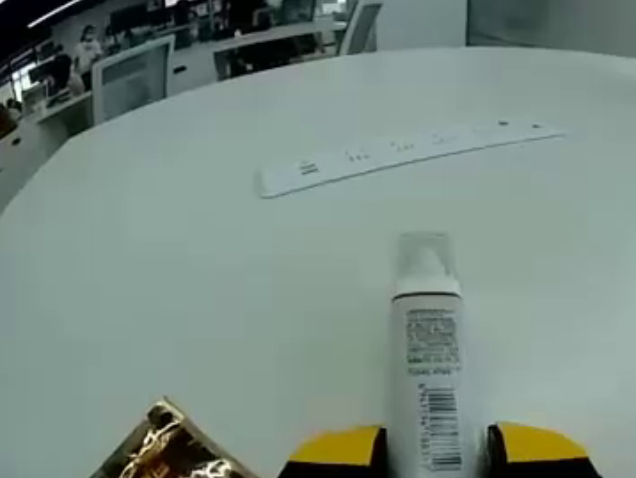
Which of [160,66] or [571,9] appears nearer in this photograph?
[160,66]

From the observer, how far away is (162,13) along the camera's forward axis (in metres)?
3.837

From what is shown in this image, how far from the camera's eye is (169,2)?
3.803 m

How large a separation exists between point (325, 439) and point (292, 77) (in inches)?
25.41

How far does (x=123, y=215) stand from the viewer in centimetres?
30.6

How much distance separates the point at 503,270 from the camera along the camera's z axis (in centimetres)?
17.2

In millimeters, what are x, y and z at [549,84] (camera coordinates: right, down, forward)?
(339, -249, 464)

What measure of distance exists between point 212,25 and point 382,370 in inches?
152.79

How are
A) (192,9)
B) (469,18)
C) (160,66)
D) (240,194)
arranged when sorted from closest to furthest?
1. (240,194)
2. (160,66)
3. (469,18)
4. (192,9)

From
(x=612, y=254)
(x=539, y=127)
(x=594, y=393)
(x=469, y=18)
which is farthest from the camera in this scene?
(x=469, y=18)

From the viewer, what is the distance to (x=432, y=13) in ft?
7.608

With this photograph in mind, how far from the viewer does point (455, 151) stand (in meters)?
0.292

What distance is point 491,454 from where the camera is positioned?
82mm

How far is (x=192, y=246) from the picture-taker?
9.55 inches

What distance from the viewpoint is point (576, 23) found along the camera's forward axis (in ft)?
6.193

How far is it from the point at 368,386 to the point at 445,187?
15.9 centimetres

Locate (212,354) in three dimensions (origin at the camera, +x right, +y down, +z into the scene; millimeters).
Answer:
(-52, 52, 166)

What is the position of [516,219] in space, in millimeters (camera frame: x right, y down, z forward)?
(118, -13, 204)

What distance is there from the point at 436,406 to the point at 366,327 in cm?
6.5

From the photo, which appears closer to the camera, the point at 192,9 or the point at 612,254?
the point at 612,254

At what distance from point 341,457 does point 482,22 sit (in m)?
3.662

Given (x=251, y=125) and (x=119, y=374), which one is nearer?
(x=119, y=374)

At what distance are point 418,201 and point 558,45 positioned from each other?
289.0 centimetres
